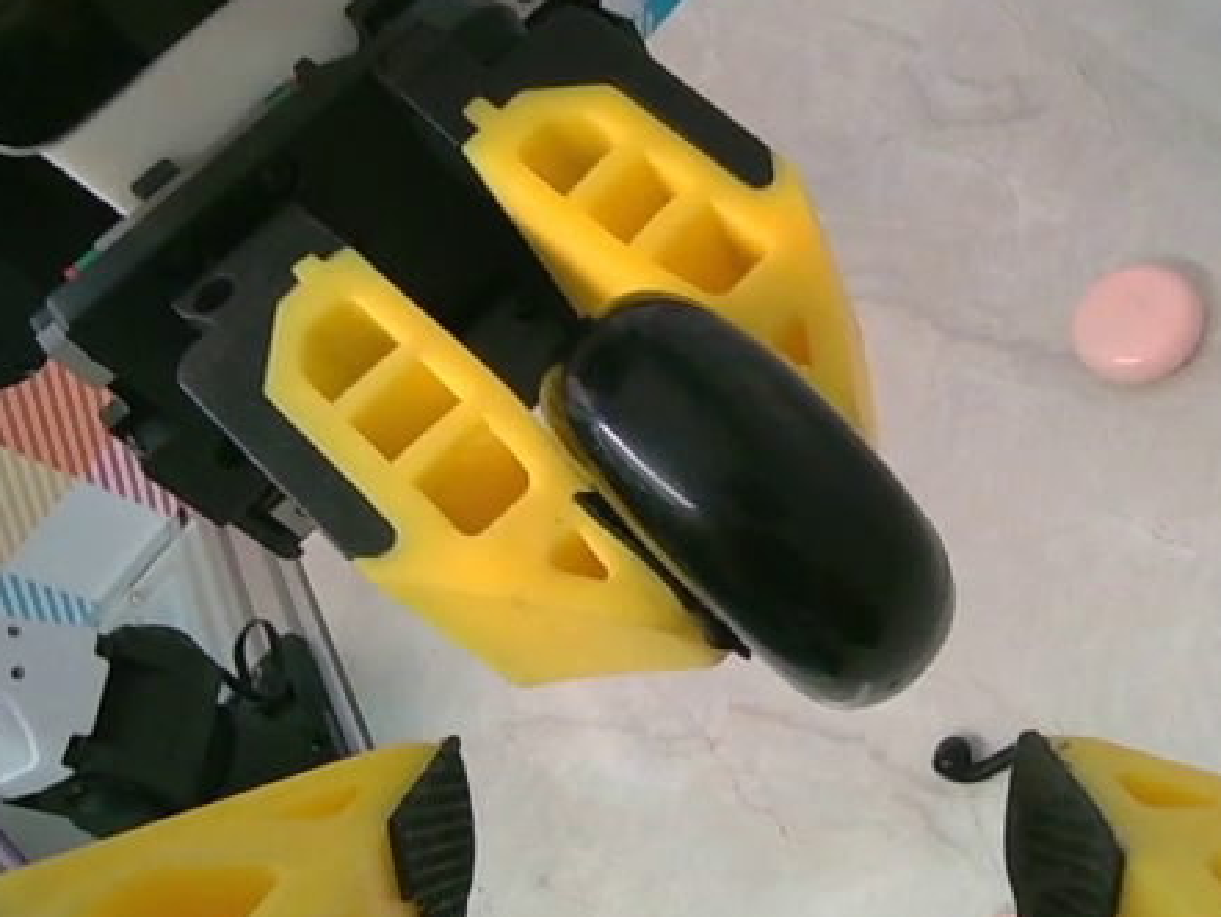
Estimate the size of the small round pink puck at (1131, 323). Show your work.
Physical span ≈ 4.9 cm
Opposite edges: (1073, 323), (1208, 323)
Span in pixels = 1208 − 1073 = 135 px
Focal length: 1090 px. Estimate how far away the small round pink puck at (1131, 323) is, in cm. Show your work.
Distance = focal length × physical span / span in pixels = 1090 × 4.9 / 135 = 39.6 cm
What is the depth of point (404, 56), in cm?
14.2
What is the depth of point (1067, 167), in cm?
49.5
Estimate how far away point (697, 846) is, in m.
0.435
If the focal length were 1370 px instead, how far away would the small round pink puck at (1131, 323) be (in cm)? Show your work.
Distance = focal length × physical span / span in pixels = 1370 × 4.9 / 135 = 49.7 cm
